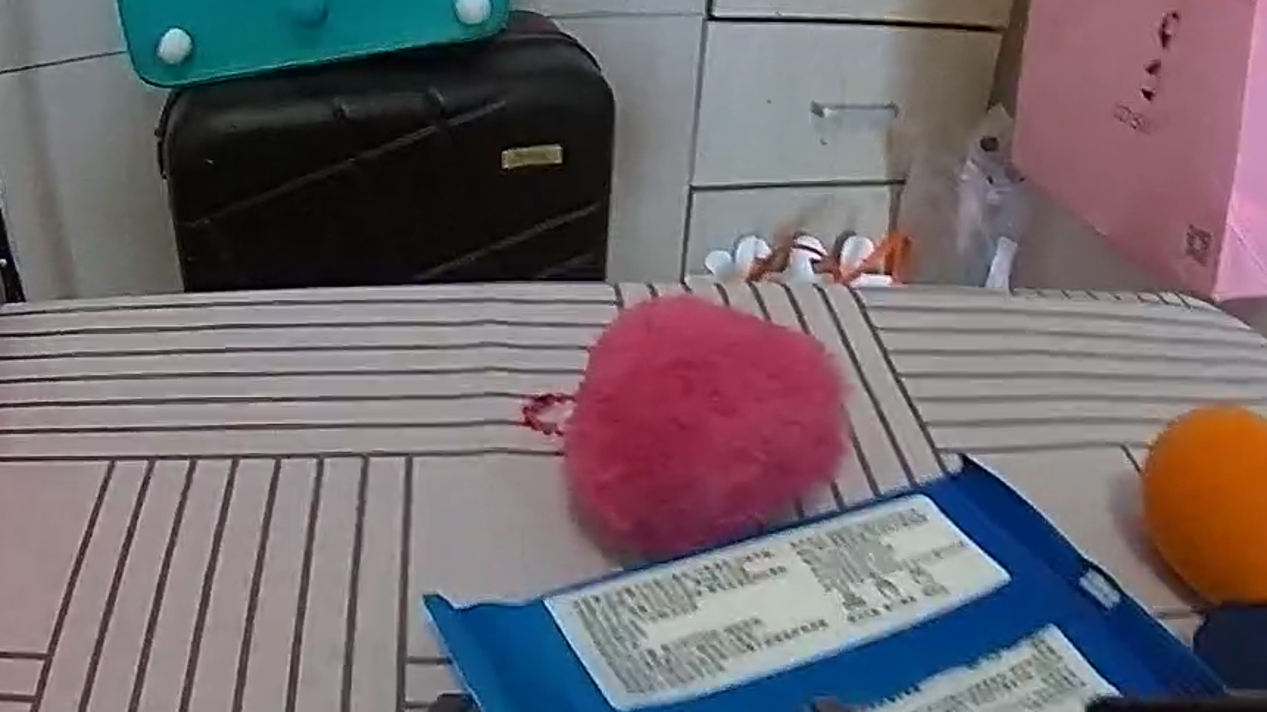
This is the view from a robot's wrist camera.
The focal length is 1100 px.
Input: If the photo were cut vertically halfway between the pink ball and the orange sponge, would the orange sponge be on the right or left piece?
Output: right
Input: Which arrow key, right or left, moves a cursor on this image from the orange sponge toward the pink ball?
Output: left
